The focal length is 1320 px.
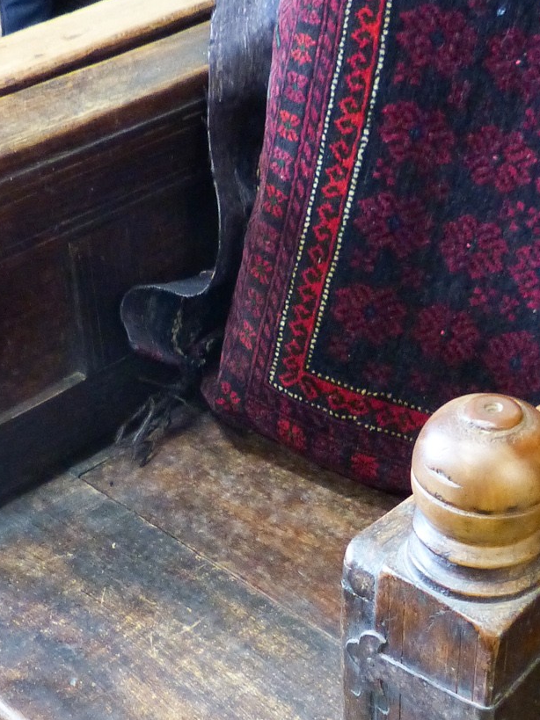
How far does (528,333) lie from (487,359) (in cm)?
4

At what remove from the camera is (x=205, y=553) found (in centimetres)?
110

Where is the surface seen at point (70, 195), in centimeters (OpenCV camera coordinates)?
(-16, -13, 112)

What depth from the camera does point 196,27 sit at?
127 centimetres

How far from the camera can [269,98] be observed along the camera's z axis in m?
1.09

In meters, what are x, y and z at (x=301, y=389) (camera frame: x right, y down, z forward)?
(0.03, 0.03, 1.11)

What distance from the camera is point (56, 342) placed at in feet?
3.89

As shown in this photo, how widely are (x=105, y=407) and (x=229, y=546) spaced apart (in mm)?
217

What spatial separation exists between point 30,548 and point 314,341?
30 cm

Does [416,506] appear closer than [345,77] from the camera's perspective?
Yes

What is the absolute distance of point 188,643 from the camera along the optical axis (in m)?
1.01

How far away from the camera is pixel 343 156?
103cm

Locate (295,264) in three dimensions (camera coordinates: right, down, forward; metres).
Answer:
(0.02, -0.07, 1.08)

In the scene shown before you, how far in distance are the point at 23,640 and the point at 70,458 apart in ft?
0.79

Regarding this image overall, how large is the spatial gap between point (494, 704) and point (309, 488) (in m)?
0.55

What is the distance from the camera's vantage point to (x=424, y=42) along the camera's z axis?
982 mm

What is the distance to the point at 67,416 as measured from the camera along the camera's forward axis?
1.21m

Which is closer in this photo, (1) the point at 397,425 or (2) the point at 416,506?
(2) the point at 416,506

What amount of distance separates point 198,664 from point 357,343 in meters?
0.29

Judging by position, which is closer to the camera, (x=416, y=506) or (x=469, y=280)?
(x=416, y=506)

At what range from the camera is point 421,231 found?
40.1 inches
